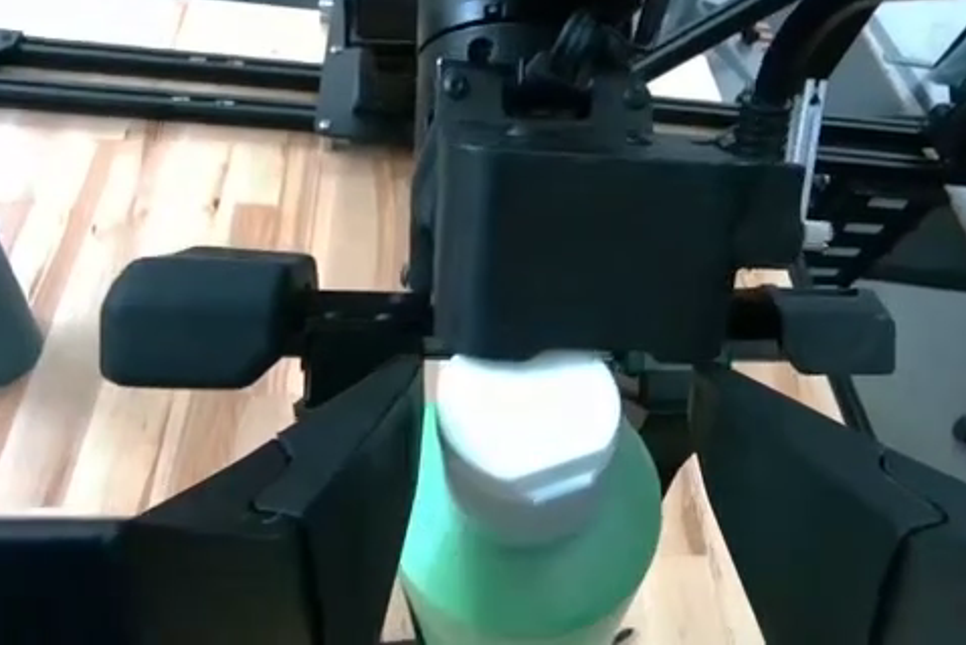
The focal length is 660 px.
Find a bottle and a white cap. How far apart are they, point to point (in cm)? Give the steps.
Bottle: pixel (534, 522), depth ~ 9.2 cm
White cap: pixel (530, 413), depth ~ 9.3 cm
Offset across the image ~ 1.5 cm
Depth offset = 9.3 - 9.2 = 0.1 cm
Total distance = sqrt(offset across the image**2 + depth offset**2) = sqrt(1.5**2 + 0.1**2) = 1.5 cm
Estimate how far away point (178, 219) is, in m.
0.512
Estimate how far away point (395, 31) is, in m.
0.510
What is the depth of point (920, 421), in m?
1.546
